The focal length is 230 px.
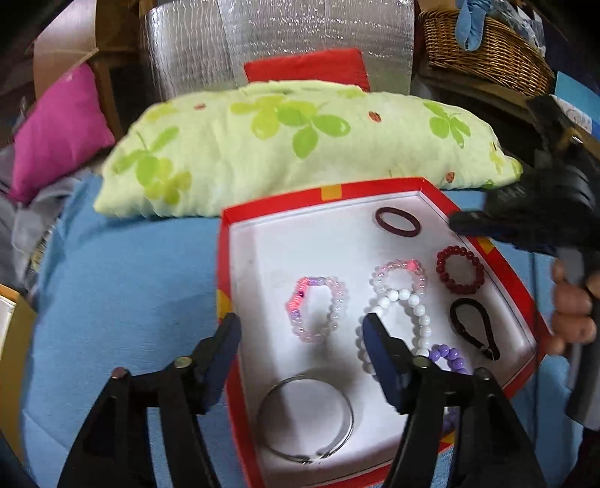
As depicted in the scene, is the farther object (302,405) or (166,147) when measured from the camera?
(166,147)

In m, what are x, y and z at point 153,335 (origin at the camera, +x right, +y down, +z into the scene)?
(-0.132, 0.070, 0.169)

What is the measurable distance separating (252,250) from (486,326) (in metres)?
0.228

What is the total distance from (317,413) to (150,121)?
0.429 metres

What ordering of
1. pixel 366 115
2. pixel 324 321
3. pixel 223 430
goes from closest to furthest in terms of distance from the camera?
pixel 223 430
pixel 324 321
pixel 366 115

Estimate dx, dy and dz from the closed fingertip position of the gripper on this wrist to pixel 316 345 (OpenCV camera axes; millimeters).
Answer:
(13, 29, 28)

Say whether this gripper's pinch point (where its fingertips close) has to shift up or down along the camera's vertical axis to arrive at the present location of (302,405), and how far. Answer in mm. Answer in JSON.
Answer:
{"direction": "down", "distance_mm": 63}

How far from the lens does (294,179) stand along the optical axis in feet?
0.885

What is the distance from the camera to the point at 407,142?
253 mm

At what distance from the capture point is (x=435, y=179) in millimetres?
279

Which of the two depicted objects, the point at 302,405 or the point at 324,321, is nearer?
the point at 302,405

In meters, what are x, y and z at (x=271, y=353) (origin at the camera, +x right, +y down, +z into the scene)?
(-0.021, 0.070, 0.156)

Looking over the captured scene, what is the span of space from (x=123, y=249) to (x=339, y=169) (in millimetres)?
312

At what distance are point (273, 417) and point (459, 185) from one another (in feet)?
1.266

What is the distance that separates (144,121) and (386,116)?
37.8 cm

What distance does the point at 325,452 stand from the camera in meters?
0.105

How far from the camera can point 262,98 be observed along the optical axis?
0.261m

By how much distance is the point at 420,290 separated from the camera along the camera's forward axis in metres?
0.180

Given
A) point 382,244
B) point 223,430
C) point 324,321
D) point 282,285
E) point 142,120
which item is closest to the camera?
point 223,430

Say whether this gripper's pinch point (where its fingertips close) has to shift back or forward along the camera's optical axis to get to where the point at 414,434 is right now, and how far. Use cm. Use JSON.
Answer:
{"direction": "back", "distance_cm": 8.9}

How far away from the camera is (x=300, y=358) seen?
153 millimetres

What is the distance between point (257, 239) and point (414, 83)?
96.7 cm

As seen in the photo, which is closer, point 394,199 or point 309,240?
point 309,240

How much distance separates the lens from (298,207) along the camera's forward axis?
26.1cm

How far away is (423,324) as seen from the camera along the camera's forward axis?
157 millimetres

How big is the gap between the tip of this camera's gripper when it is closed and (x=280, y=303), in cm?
5.7

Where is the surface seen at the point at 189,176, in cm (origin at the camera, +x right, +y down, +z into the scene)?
(-13.0, -9.5, 23.6)
